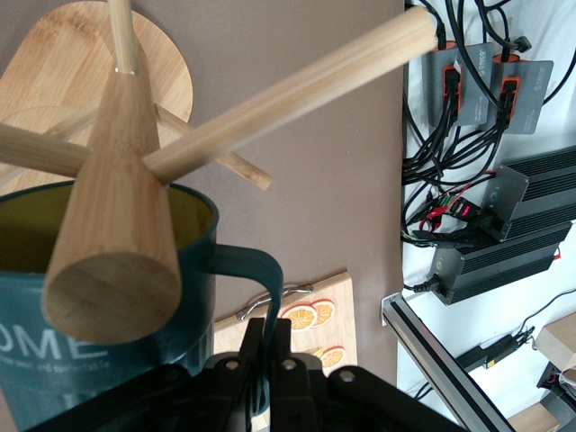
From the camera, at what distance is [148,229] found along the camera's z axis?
0.076 meters

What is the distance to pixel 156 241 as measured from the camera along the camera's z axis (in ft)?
0.243

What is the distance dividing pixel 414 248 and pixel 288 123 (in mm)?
329

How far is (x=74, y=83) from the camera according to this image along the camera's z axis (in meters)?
0.277

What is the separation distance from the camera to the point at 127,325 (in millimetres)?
72

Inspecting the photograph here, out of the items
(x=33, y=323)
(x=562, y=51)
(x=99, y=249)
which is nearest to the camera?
(x=99, y=249)

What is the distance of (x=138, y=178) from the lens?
9.3cm

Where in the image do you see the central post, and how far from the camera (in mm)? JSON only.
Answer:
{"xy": [113, 233], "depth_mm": 69}

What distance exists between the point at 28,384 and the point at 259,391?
0.073 meters

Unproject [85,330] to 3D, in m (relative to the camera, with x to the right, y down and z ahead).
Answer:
(-0.041, 0.022, 0.070)

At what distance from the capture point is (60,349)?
9.5 centimetres

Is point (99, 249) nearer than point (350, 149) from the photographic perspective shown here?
Yes

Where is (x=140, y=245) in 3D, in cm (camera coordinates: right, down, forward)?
(-3.0, 0.5, 6.9)

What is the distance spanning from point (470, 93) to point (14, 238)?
0.433 metres

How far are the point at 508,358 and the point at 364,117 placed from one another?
0.998 metres

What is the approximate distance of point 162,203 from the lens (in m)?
0.094

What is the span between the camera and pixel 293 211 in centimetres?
43.9

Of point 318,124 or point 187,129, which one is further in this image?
point 318,124
